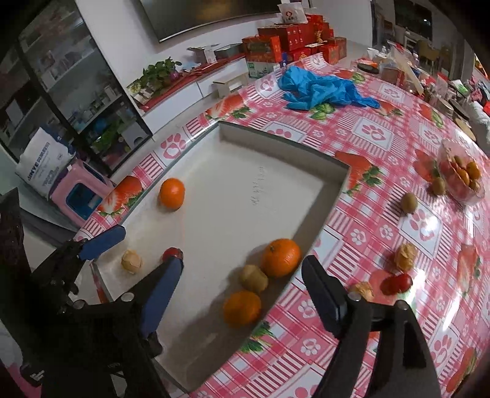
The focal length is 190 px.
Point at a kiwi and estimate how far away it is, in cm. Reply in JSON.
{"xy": [253, 278], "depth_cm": 16.0}
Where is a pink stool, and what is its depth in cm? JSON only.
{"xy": [81, 196], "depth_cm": 84.3}
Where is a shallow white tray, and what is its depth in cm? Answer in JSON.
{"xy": [233, 196], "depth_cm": 23.6}
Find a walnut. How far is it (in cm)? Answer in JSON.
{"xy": [132, 261], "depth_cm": 19.7}
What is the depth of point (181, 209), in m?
0.245
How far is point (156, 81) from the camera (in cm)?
118.6
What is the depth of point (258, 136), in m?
0.249
